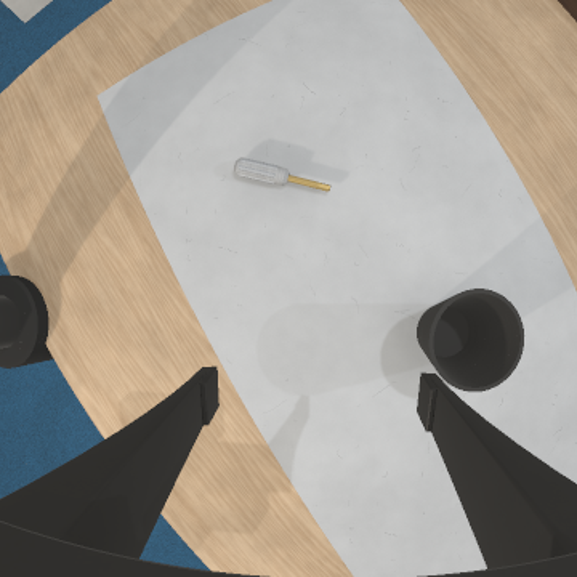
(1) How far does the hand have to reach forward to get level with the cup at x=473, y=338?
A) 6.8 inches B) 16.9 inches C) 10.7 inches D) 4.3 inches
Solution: A
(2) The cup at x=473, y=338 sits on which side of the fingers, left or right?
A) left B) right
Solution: B
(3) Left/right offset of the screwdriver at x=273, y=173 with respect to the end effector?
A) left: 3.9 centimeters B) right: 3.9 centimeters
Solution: A
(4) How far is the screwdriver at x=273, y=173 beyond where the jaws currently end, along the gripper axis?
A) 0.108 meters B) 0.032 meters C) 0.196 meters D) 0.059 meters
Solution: C
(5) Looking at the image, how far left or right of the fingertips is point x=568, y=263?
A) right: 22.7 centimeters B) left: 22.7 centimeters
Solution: A
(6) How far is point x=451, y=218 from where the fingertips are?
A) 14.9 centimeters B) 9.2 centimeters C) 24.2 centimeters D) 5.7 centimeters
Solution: C
